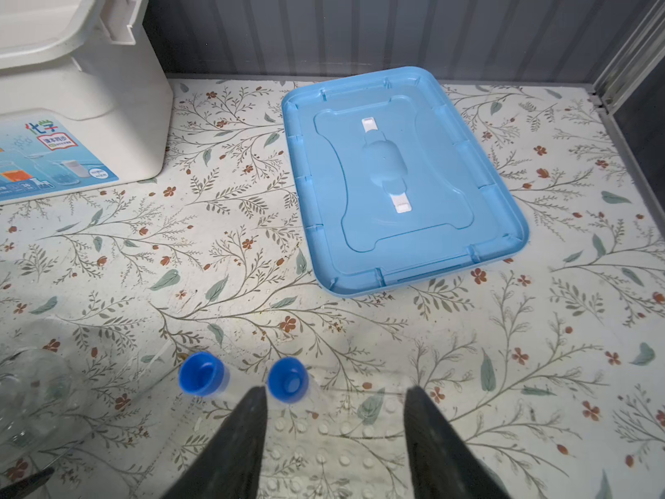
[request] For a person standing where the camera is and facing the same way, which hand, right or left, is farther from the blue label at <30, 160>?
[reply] right
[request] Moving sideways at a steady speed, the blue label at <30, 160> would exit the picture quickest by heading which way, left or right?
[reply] left
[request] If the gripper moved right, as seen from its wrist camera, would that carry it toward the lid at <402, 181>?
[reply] yes
